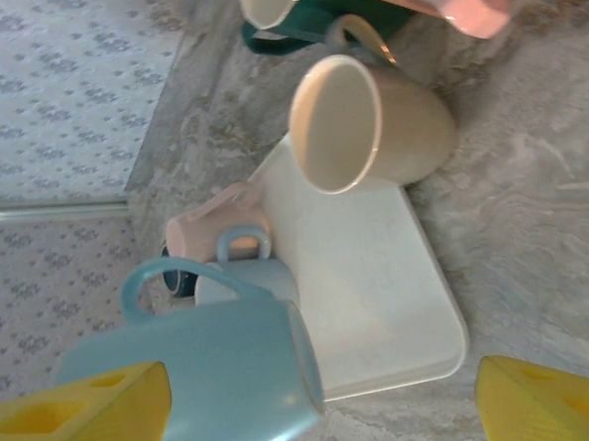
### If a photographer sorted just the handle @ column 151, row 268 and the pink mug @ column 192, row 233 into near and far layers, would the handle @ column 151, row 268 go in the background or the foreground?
the foreground

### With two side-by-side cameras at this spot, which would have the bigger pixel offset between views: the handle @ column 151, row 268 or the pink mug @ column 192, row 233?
the handle

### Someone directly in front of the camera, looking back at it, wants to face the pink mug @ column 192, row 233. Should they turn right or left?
right

